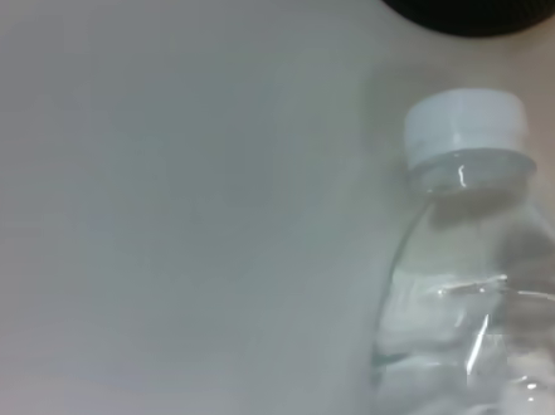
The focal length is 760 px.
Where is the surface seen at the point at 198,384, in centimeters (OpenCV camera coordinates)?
(-2.2, 4.9, 21.3)

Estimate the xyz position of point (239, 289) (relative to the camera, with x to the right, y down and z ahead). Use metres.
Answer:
(-0.011, 0.024, 0.220)

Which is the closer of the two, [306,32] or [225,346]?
[225,346]

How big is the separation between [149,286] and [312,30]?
96 millimetres

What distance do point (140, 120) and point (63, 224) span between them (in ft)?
0.127

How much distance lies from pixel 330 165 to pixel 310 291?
0.129 feet

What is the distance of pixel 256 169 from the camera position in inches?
9.09

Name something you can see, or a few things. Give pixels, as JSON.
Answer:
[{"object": "bottle", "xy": [495, 321]}]

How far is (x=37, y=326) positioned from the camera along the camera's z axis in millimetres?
218

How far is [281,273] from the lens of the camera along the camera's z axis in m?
0.221

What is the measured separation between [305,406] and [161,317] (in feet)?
0.155

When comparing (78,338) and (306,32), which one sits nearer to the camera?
(78,338)

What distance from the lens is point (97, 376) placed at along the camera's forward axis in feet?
0.700

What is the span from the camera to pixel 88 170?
231 mm

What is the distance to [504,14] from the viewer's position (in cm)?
23.5

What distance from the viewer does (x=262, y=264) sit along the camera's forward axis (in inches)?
8.75

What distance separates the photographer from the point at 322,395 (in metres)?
0.212
